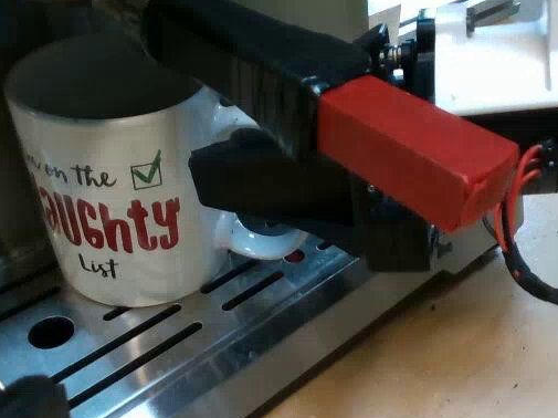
Check whether the red block at (410, 145) measures more than 0.01 m from side to side.
A. Yes
B. No
A
What is the maximum extent of the red block at (410, 145)?
A. 0.05 m
B. 0.09 m
C. 0.03 m
D. 0.01 m
A
I need to know which is nearer the camera, the red block at (410, 145) or the counter at (443, 355).
A. the counter
B. the red block
B
Can you estimate how far the counter at (443, 355) is from the red block at (410, 145)?
A. 0.23 m
B. 0.44 m
A
